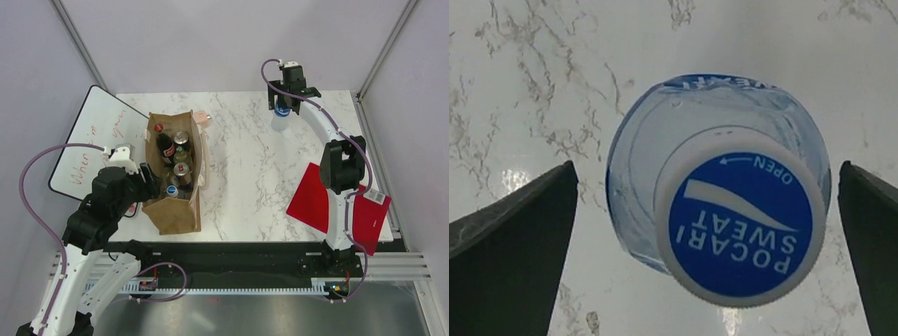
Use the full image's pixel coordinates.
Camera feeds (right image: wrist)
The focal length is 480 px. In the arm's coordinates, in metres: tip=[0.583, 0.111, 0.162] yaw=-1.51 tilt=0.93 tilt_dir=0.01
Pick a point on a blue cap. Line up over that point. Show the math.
Blue cap: pixel (736, 230)
Going straight down, the gripper lands at: (706, 177)
Gap right in the image ≈ 0.002 m
Gap up in the image ≈ -0.004 m
Image right, in the arm's axes = (cos(yaw), sin(yaw)) = (cos(-1.51), sin(-1.51)) = (0.061, -0.998)
Image up, in the arm's axes = (-sin(yaw), cos(yaw)) = (0.998, 0.061)
Move = gap right * image right + gap up * image up = 0.002 * (0.061, -0.998) + (-0.004) * (0.998, 0.061) = (-0.004, -0.002) m
Target = tip + move = (0.583, 0.111) + (-0.004, -0.002) = (0.579, 0.109) m
Length of the move = sqrt((-0.004)^2 + (-0.002)^2) = 0.004 m
Lined up before the move (within 0.02 m)? 0.004 < 0.02, so yes
